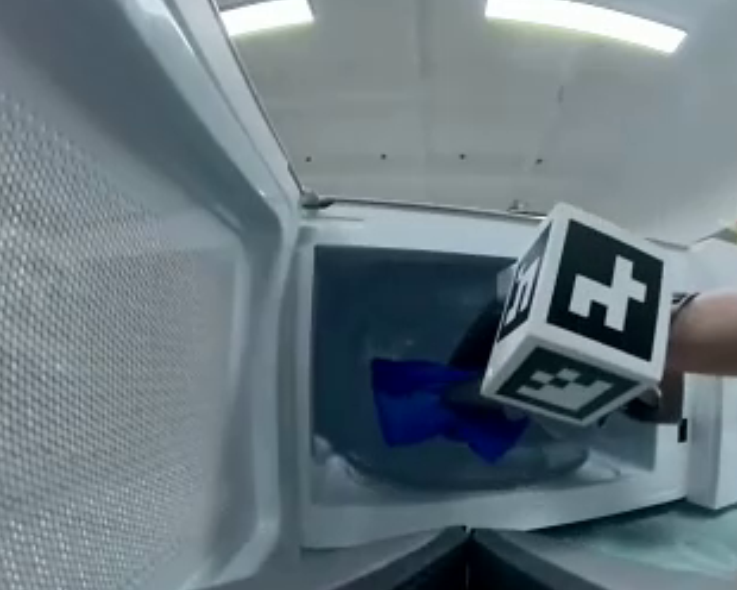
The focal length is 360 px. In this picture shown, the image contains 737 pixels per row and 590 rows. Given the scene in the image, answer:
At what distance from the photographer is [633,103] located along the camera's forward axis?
305.6 centimetres

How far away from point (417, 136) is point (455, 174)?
1001 mm

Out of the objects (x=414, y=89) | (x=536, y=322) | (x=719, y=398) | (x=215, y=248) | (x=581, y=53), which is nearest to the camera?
(x=536, y=322)

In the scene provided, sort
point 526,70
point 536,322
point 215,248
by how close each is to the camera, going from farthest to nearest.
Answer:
point 526,70, point 215,248, point 536,322

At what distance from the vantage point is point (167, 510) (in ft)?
0.360

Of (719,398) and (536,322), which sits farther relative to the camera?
(719,398)

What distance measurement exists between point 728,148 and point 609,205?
2.370m

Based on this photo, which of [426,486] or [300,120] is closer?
[426,486]

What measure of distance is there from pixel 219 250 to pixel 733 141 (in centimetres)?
413.3

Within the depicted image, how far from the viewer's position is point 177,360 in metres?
0.129

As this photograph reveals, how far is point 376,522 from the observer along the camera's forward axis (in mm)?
221

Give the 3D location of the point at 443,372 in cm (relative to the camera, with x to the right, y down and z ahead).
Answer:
(5.9, 6.2, 28.0)

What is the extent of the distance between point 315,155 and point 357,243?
5359 mm

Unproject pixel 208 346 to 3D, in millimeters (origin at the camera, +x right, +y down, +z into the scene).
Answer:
(-67, 20, 150)

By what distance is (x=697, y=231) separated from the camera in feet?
9.156

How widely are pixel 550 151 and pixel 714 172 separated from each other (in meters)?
2.159

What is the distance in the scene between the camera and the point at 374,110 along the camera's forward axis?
13.637 ft

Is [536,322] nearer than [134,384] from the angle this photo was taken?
No

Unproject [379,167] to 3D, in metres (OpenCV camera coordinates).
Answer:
(0.112, -1.897, 5.382)

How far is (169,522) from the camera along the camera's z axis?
110 mm

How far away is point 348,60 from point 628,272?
405.4 centimetres

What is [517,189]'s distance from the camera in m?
5.323

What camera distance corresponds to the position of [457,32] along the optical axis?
114.22 inches
